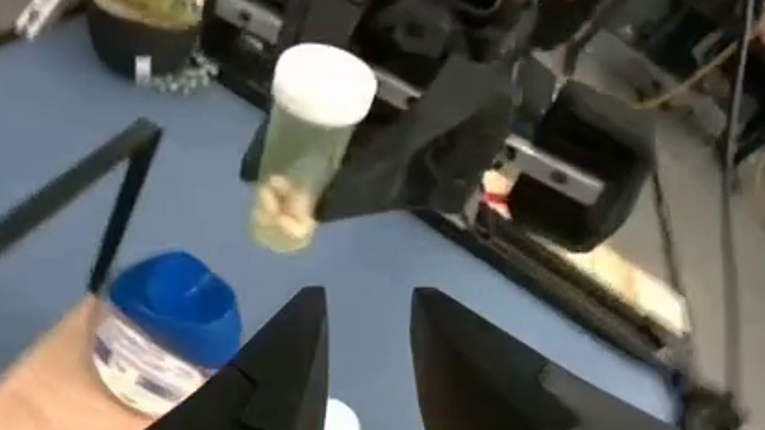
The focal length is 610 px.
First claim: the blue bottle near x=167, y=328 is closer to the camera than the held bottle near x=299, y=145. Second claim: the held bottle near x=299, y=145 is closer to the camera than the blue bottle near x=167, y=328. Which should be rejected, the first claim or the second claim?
the first claim
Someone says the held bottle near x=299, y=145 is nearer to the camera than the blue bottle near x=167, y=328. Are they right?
yes
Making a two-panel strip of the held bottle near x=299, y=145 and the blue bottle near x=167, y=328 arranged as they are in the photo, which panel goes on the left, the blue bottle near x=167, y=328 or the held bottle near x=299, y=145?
the blue bottle
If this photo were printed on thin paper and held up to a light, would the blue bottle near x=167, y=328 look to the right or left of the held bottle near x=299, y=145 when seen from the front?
left
